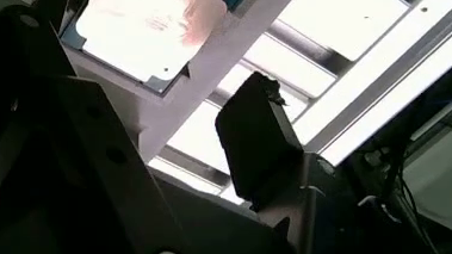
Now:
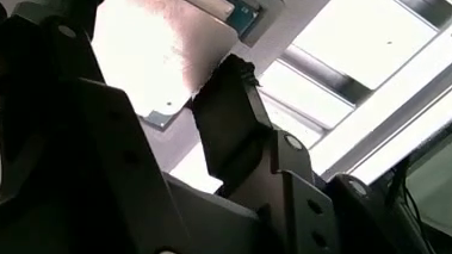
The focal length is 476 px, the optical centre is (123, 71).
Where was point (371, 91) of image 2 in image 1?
[352, 62]
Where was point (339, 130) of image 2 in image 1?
[323, 100]
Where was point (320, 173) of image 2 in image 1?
[307, 140]
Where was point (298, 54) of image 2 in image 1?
[284, 28]
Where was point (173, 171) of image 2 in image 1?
[172, 139]
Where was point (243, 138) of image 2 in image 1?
moved
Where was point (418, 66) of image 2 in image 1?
[393, 39]
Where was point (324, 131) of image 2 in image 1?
[310, 101]
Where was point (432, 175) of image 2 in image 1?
[428, 167]
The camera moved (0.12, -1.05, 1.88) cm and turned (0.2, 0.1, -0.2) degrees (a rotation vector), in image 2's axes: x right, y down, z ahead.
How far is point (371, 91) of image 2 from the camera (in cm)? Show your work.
Match in image 1: (352, 62)
Lens distortion: small
Corrected for the turn = (352, 62) rotated by (-0.2, -0.1, 0.2) degrees = (351, 64)
Parallax in y = 64 - 91 = -27 px
Pixels from centre = 64 - 71 = -7 px
Depth = (focal length * move down - pixels from centre * move ahead) / parallax = (476 * (-1.05) - (-7) * 1.88) / (-27) = (-499.8 - (-13.16)) / (-27) = -486.64 / (-27) = 18.0 cm
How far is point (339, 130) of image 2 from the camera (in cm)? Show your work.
Match in image 1: (323, 100)
Lens distortion: small
Corrected for the turn = (323, 100) rotated by (-0.2, -0.1, 0.2) degrees = (322, 102)
Parallax in y = 102 - 130 = -28 px
Pixels from centre = 102 - 71 = 31 px
Depth = (focal length * move down - pixels from centre * move ahead) / parallax = (476 * (-1.05) - 31 * 1.88) / (-28) = (-499.8 - 58.28) / (-28) = -558.08 / (-28) = 19.9 cm
